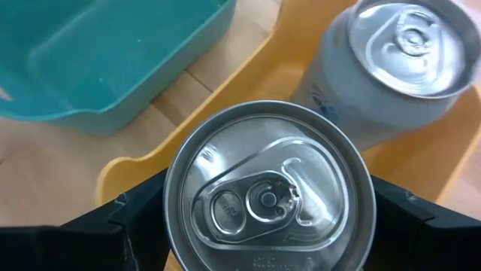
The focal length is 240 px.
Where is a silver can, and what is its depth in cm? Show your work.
Pixel: (389, 74)
Endpoints: (332, 23), (450, 107)
Size in pixels = sqrt((450 - 332)^2 + (107 - 23)^2) = 145 px
Actual size ≈ 6.0 cm
Distance = focal length * actual size / size in pixels = 240 * 6.0 / 145 = 9.9 cm
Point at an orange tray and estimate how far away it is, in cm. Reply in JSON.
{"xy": [418, 161], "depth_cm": 16.1}
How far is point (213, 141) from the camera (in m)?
0.081
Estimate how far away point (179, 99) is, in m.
0.219
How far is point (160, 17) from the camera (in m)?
0.239
